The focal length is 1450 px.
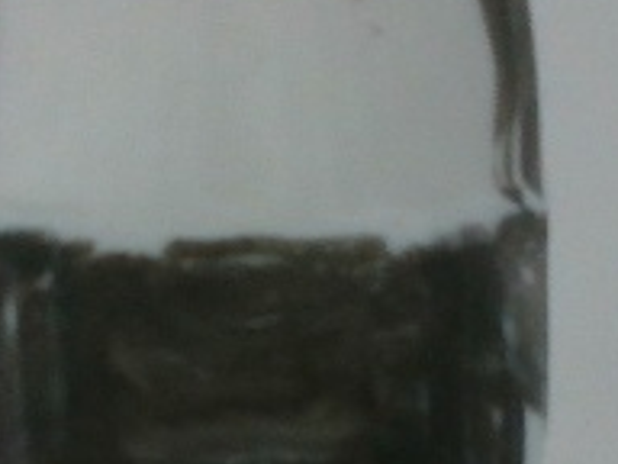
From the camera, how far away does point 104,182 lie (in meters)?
0.09

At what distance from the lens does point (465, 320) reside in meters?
0.27

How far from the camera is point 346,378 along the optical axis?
8.8 centimetres

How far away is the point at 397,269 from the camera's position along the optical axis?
0.295ft

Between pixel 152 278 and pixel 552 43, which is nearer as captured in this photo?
pixel 152 278

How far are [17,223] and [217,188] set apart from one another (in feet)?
0.04

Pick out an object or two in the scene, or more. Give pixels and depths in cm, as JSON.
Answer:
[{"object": "shoe", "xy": [217, 359], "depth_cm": 8.7}]

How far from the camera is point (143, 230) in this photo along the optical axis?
0.290 feet

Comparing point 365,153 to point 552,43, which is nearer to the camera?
point 365,153

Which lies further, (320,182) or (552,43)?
(552,43)

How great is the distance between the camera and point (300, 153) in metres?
0.09

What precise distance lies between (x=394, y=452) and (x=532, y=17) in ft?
0.69

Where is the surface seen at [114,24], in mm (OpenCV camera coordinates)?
(-12, -13, 91)

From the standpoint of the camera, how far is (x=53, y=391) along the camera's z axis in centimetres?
8.6

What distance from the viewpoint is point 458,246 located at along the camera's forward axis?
262 millimetres

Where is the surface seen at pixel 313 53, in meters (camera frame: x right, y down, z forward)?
(0.000, -0.011, 0.092)

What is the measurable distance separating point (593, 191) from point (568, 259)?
0.01 metres
